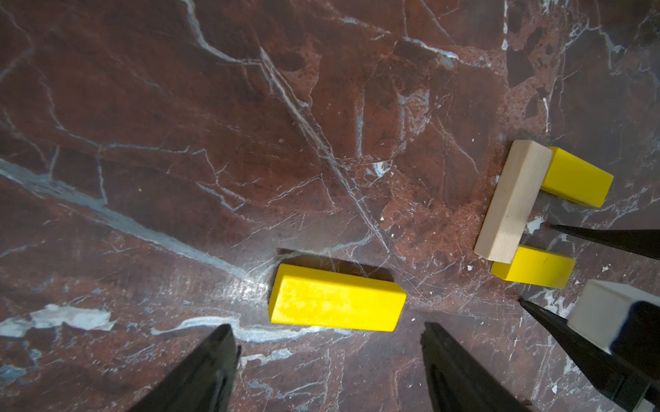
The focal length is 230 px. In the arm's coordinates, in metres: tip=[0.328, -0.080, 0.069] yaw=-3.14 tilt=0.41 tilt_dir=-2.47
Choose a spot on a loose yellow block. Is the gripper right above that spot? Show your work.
Loose yellow block: pixel (337, 299)
Where the gripper would land: (304, 280)
Error right in the picture ≈ 0.020 m
Error up in the picture ≈ -0.016 m
Picture right, in the arm's axes = (cos(yaw), sin(yaw)) = (cos(-3.14), sin(-3.14)) = (-1.000, -0.002)
Picture up, in the arm's axes = (-sin(yaw), cos(yaw)) = (0.002, -1.000)
Move = error right × picture right + error up × picture up = 0.020 × (-1.000, -0.002) + (-0.016) × (0.002, -1.000) = (-0.020, 0.016) m
New position = tip + move = (0.328, -0.080) + (-0.020, 0.016) = (0.308, -0.064) m
Length of the move = √((-0.020)² + 0.016²) = 0.026 m
Lined up (within 0.02 m)? 0.026 ≥ 0.02, so no
